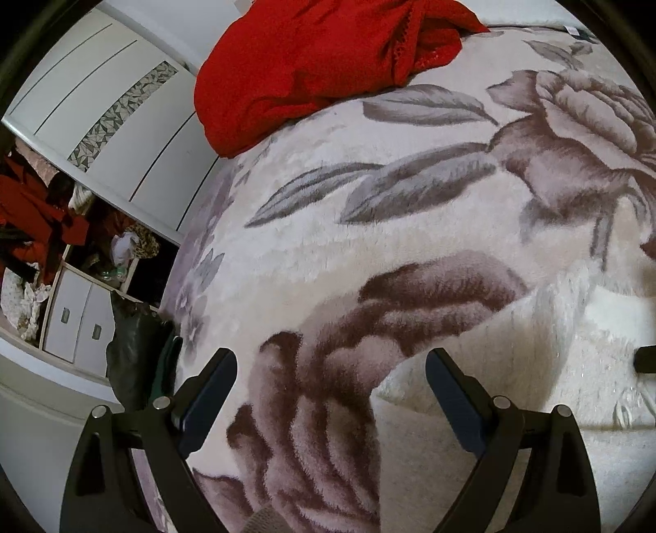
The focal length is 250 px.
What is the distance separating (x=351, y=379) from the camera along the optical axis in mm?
191

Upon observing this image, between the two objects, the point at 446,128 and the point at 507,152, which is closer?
the point at 507,152

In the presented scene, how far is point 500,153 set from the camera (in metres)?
0.202

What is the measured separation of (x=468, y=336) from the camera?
15.8cm

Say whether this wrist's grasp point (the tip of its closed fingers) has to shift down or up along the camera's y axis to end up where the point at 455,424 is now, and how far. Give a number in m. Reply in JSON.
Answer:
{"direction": "down", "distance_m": 0.021}

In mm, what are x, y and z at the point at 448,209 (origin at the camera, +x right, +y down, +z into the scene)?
(113, -65, 213)

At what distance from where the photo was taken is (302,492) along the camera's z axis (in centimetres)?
16.1

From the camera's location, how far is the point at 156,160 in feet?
2.894

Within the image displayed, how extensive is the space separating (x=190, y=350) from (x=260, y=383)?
191 mm

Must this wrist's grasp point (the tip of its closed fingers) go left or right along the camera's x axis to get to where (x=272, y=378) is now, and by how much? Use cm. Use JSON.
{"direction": "left", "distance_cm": 5.7}

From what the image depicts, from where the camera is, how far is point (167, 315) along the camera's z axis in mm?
481

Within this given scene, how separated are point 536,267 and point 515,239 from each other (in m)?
0.032

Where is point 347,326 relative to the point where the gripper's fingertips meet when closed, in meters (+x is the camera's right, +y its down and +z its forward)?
(0.016, 0.007, 0.084)

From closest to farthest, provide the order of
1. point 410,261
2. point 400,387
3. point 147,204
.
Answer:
point 400,387 < point 410,261 < point 147,204

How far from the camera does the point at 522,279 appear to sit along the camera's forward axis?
0.152 m

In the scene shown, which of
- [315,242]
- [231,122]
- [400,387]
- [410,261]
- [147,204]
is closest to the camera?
[400,387]

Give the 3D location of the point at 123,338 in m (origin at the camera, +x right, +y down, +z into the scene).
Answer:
(-0.378, 0.111, 0.335)

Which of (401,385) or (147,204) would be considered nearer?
(401,385)

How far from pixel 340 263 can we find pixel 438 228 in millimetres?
102

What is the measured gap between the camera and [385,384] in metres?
0.174

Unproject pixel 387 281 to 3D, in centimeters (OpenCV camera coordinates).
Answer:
(5.1, 0.2, 21.4)

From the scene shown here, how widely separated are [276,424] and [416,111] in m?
0.438

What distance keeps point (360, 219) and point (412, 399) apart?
7.32 inches

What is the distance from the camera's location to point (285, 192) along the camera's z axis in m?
0.367

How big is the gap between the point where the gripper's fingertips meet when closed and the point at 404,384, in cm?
7.8

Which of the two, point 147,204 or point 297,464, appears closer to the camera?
point 297,464

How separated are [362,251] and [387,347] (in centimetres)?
9.9
